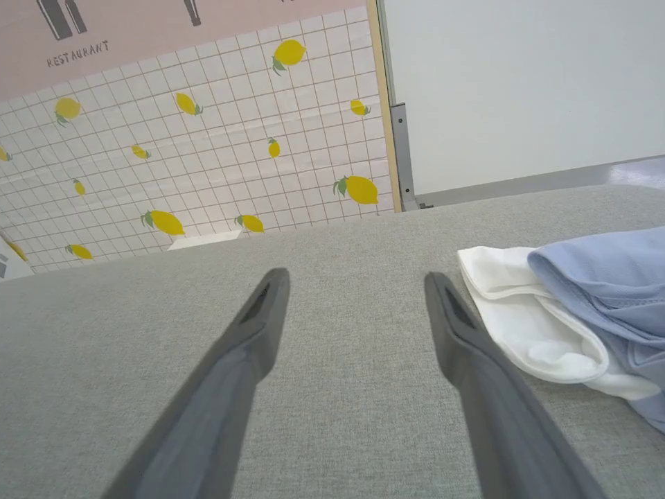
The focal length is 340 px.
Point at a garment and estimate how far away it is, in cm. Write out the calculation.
Pixel: (552, 347)
Edge pixels: (471, 248), (599, 390)
Span in pixels = sqrt((599 - 471)**2 + (390 - 248)**2) = 191 px
Actual span ~ 12.8 cm
Distance from the camera = focal length * actual span / span in pixels = 340 * 12.8 / 191 = 22.8 cm
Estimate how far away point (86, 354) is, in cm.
30.8
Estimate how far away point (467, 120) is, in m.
1.015
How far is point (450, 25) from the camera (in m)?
0.887
